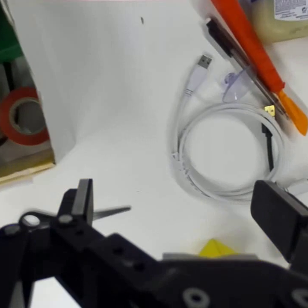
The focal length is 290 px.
**Depth check: is point [157, 189] in front of point [156, 276] from the camera's point of view?**
no

**Is it the case that point [86, 214] is closer to the camera than point [210, 152]?**
yes

**What is the true 3D distance from point [86, 214] to point [210, 152]? Say it as you would aloud.**
two hundred sixty-nine millimetres

**distance camera point [126, 90]
Say it as you would aloud.**
three hundred forty-three millimetres

**If I'm looking through this camera, how far away is point [144, 48]? Say it as you would aloud.**
three hundred thirty-four millimetres

**Tell me the distance from the camera to point [108, 56]. Say it as you would aloud.**
three hundred thirty-three millimetres

